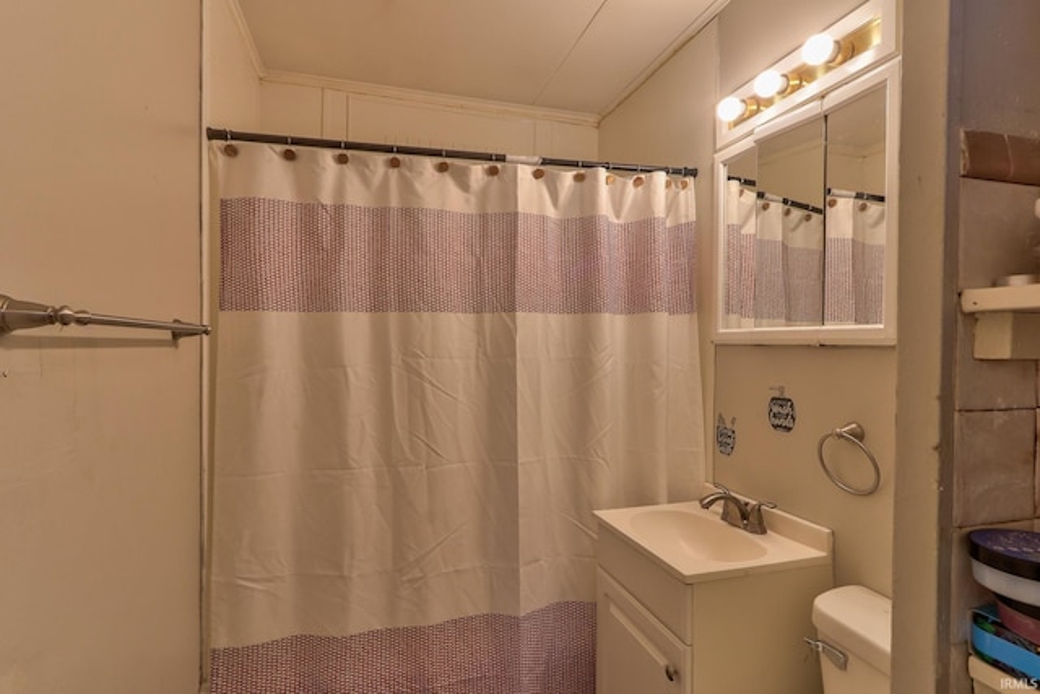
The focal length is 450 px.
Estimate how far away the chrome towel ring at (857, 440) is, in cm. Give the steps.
Edges: (834, 428), (864, 497)
True span ~ 19.2 cm
Span in the image = sqrt((864 - 834)**2 + (497 - 428)**2) = 75 px
Depth = focal length * true span / span in the image = 450 * 19.2 / 75 = 115.2 cm
